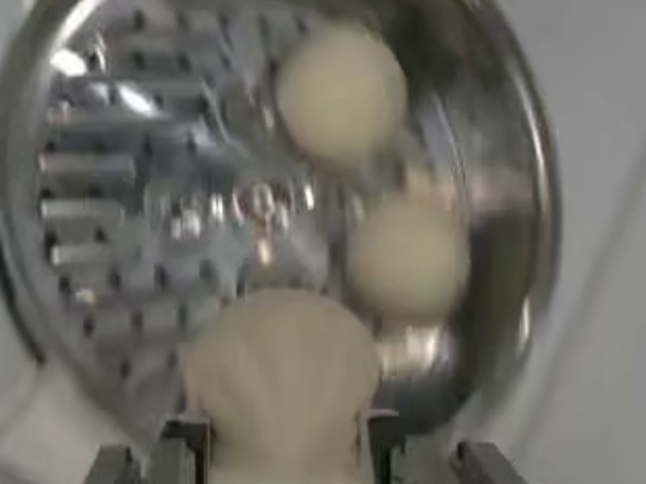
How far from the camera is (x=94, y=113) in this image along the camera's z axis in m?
0.346

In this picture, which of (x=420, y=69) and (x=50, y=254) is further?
(x=420, y=69)

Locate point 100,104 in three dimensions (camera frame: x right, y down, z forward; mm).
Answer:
(-115, -71, 348)

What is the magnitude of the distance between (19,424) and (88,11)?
0.210 metres

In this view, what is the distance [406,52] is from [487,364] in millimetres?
192

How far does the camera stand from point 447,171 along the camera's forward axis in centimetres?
42.7

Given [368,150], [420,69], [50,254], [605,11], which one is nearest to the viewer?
[50,254]

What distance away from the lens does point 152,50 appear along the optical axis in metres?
0.365

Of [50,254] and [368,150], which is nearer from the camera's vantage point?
[50,254]

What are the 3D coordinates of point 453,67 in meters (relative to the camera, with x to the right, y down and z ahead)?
(0.075, -0.101, 0.413)

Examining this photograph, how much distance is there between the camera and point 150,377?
343mm

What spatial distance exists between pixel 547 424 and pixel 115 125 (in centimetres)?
46.0

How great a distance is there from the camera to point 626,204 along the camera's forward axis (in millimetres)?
683

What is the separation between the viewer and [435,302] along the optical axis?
1.224 feet

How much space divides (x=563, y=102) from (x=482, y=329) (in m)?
0.368

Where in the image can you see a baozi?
(277,366)

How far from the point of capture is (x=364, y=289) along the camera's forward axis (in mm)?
378

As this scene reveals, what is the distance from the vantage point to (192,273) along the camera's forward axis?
361 millimetres
